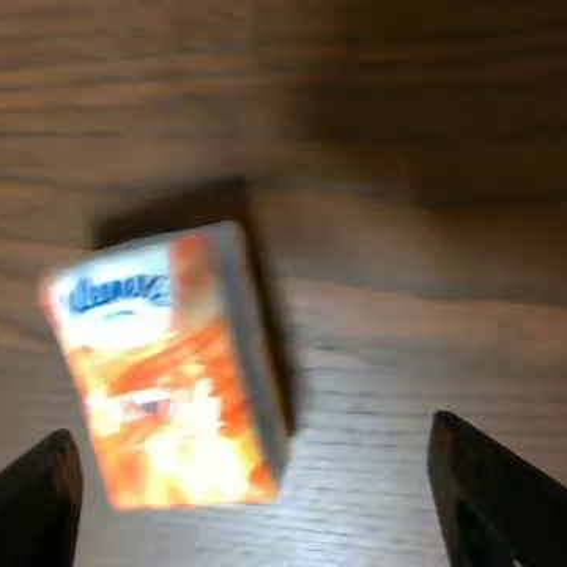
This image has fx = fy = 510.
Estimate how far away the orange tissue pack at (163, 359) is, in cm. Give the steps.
True size ~ 7.2 cm
Edge pixels: (137, 240), (195, 505)
Apparent size = sqrt((195 - 137)**2 + (505 - 240)**2) = 271 px
Depth = focal length * true size / apparent size = 510 * 7.2 / 271 = 13.5 cm
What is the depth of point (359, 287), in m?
0.142
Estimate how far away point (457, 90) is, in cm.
12.7
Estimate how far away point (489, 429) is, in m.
0.142
